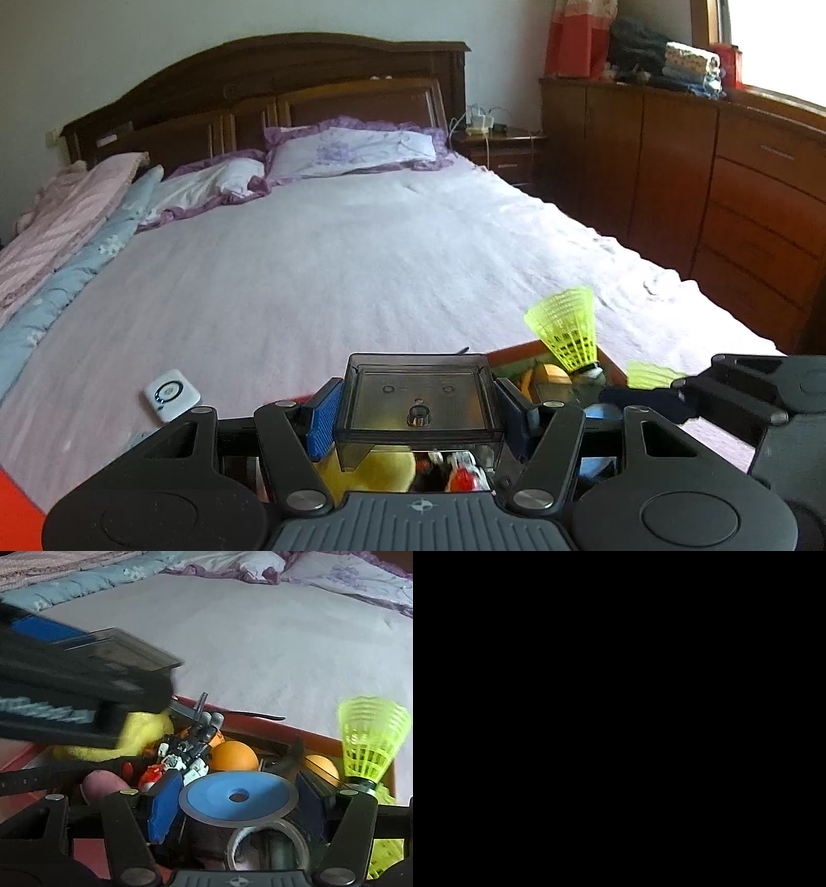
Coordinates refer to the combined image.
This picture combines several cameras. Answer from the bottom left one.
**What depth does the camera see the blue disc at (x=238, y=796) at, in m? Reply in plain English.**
0.140 metres or so.

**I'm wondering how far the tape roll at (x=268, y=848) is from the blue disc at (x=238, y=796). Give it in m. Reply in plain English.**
~0.057 metres

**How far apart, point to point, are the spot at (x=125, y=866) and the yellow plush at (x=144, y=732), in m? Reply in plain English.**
Straight line: 0.175 metres.

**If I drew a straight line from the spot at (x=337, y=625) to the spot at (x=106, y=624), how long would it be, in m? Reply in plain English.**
The distance is about 0.607 metres.

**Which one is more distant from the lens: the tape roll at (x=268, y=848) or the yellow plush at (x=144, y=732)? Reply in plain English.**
The yellow plush is farther.

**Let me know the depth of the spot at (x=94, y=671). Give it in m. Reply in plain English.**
Its depth is about 0.094 metres.

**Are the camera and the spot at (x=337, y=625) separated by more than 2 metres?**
No.

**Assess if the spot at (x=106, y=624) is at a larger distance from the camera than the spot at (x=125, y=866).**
Yes.

